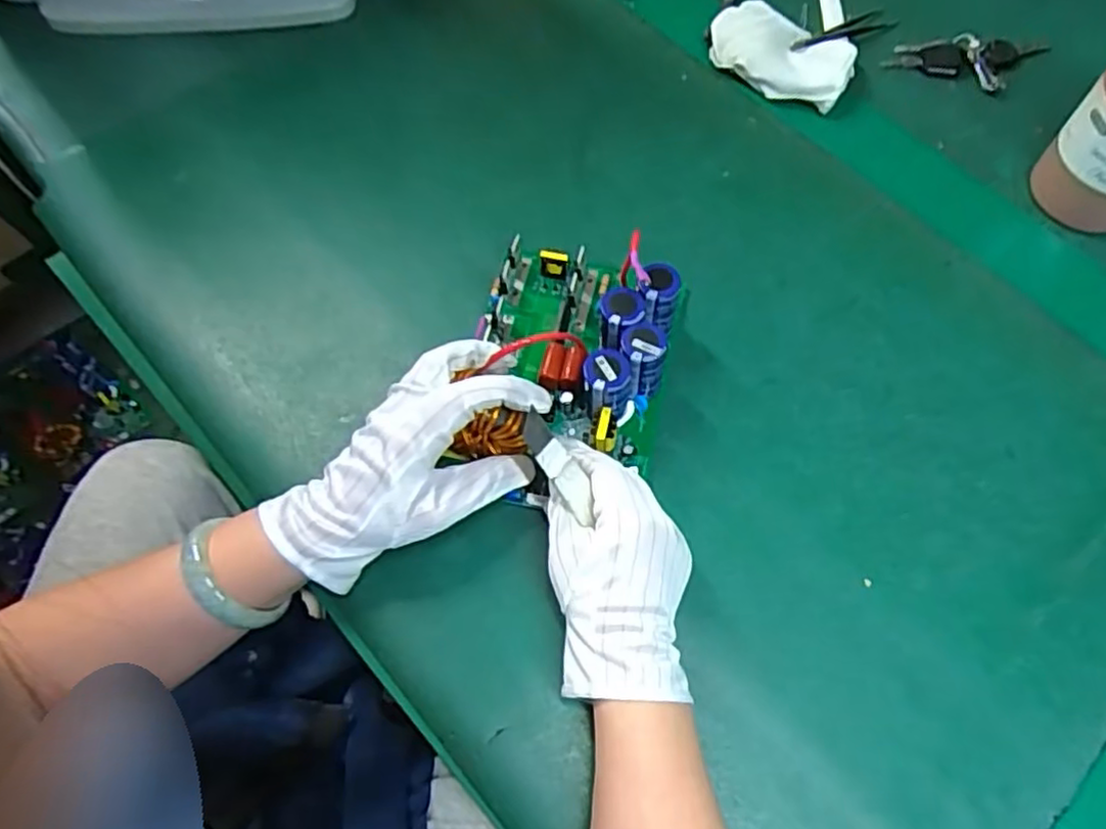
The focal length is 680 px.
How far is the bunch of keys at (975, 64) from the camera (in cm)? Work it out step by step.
Endpoints: (882, 66), (1047, 46)
Real span ≈ 15.2 cm
Span in the image = √((1047 − 882)² + (66 − 46)²) = 166 px
Distance from the camera = focal length × real span / span in the image = 680 × 15.2 / 166 = 62.3 cm
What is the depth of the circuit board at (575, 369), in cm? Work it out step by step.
Endpoints: (639, 233), (441, 463)
Real span ≈ 19.8 cm
Span in the image = √((639 − 441)² + (463 − 233)²) = 303 px
Distance from the camera = focal length × real span / span in the image = 680 × 19.8 / 303 = 44.4 cm
